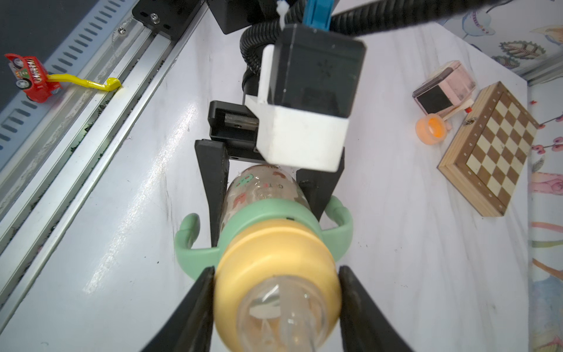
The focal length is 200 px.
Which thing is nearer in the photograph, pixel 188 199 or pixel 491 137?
pixel 188 199

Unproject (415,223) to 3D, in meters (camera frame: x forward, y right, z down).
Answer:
(0.330, 0.236, 0.086)

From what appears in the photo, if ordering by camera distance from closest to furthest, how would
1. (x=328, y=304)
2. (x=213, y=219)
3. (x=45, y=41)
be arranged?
1. (x=328, y=304)
2. (x=213, y=219)
3. (x=45, y=41)

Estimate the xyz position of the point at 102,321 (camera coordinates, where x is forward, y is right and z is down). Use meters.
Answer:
(0.214, -0.188, 0.155)

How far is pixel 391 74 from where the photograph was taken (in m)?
0.389

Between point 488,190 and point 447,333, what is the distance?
0.228 metres

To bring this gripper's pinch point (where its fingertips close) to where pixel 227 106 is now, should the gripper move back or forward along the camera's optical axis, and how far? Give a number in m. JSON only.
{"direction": "forward", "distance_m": 0.044}

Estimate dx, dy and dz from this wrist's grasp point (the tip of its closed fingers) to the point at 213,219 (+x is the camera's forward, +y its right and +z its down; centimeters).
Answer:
(4.8, -4.5, -1.6)

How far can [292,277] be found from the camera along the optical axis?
0.070 m

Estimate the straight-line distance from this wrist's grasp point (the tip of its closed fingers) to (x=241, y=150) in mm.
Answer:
95

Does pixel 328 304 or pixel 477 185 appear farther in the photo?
pixel 477 185

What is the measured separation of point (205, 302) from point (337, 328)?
0.157 ft

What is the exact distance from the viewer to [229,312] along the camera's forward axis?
7.0cm

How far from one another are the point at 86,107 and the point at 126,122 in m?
0.050

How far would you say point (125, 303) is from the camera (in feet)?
0.729

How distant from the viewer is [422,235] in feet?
1.077

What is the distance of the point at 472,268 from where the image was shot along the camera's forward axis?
33.8 centimetres

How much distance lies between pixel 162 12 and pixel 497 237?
0.677m

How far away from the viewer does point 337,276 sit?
7.7 cm

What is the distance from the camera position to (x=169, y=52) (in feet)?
0.985

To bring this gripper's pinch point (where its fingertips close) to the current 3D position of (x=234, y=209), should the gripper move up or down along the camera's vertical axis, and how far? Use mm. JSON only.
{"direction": "up", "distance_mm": 30}

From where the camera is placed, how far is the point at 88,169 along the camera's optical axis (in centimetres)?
24.2

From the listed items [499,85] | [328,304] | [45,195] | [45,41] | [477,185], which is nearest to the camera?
[328,304]

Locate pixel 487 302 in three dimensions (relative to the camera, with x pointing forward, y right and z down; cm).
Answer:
(33.1, 35.8, 21.0)

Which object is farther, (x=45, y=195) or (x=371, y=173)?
(x=371, y=173)

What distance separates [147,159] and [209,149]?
172 millimetres

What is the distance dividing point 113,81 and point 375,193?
0.411 m
